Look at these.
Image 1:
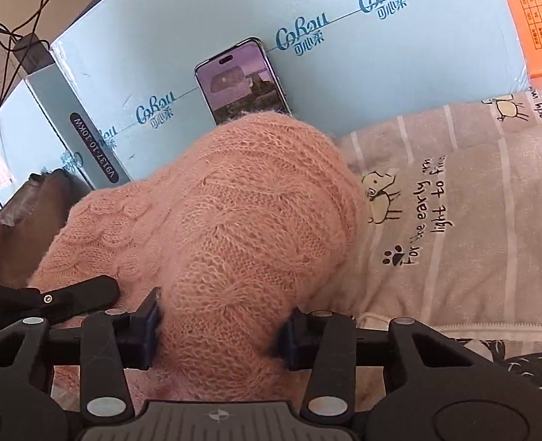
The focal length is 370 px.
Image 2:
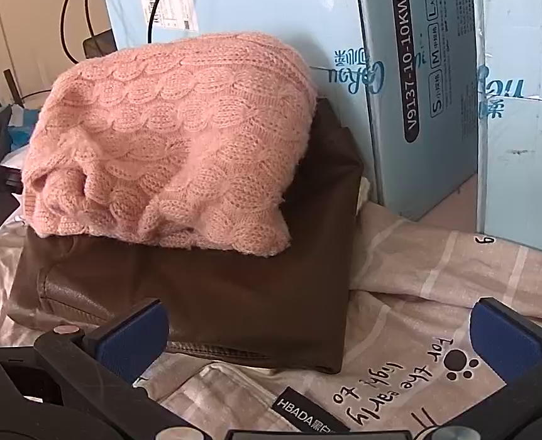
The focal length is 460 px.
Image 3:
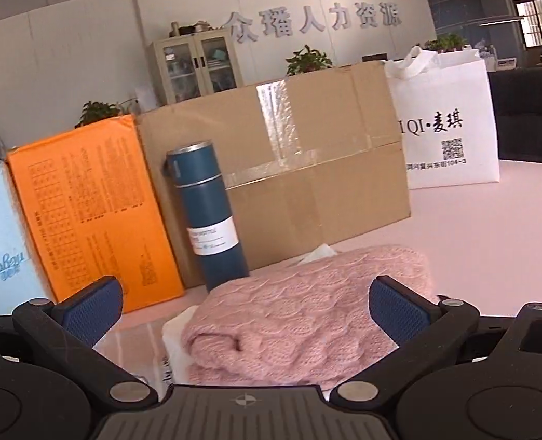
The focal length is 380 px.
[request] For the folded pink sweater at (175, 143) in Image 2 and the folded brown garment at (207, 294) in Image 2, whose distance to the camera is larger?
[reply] the folded pink sweater
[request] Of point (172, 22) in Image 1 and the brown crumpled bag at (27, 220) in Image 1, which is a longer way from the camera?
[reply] the brown crumpled bag at (27, 220) in Image 1
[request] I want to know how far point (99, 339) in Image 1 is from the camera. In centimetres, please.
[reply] approx. 7.8 cm
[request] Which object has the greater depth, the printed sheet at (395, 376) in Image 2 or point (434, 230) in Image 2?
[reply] point (434, 230) in Image 2
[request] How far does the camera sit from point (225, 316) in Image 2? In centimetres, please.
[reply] approx. 25.5 cm
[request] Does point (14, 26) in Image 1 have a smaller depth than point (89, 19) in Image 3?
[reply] yes
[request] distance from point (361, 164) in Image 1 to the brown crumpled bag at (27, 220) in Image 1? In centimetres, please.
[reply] approx. 44.0 cm
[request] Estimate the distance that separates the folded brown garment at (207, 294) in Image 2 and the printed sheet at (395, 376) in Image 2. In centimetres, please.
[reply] approx. 11.5 cm
